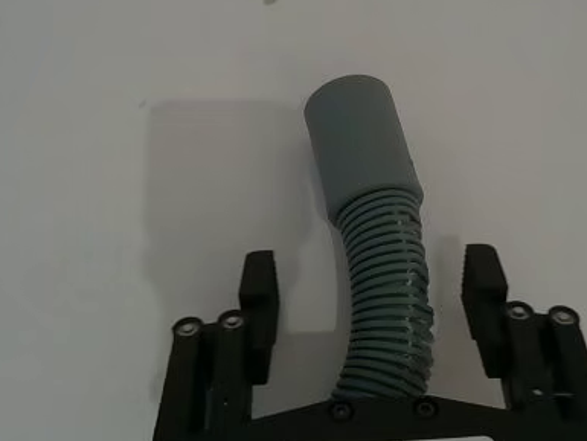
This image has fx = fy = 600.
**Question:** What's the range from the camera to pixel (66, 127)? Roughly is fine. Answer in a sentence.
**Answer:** Along the camera's viewing axis, pixel (66, 127) is 18 centimetres out.

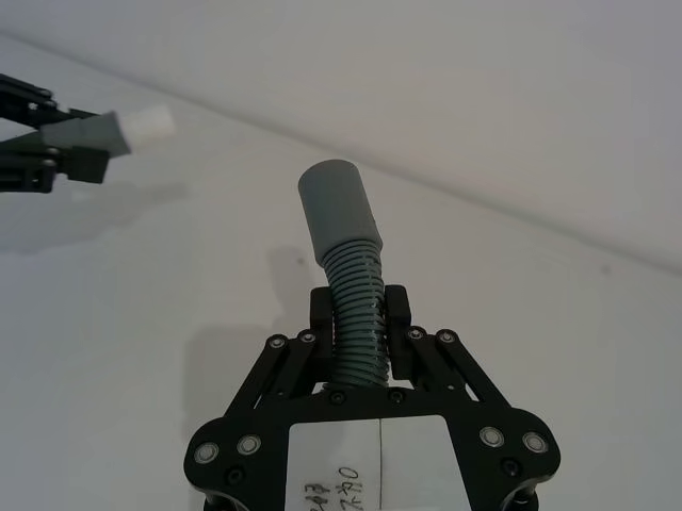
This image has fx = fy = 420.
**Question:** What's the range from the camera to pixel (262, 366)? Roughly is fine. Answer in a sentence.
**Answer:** Along the camera's viewing axis, pixel (262, 366) is 14 centimetres out.

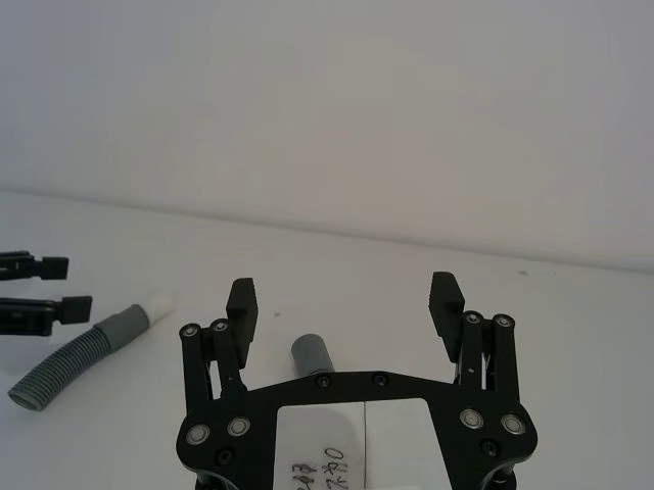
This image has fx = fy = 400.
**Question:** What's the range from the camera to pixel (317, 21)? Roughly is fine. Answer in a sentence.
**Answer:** Along the camera's viewing axis, pixel (317, 21) is 37 centimetres out.

